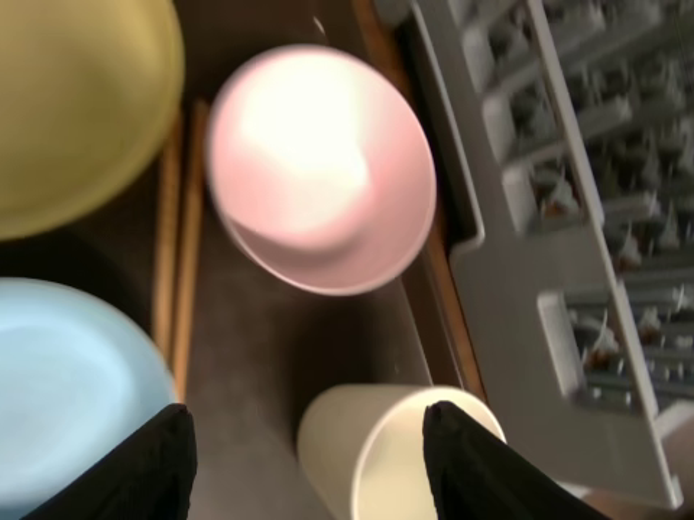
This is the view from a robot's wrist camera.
Figure out whether the plate at column 5, row 376 lies left or right of the hand.

left

Ignoring left-right and up-down, how far ahead of the fingers along the gripper's axis is the plate at column 5, row 376? A rough figure will do.

roughly 9 cm

how far is the pink-white bowl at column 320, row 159 away from the gripper tips
A rough figure will do.

roughly 20 cm

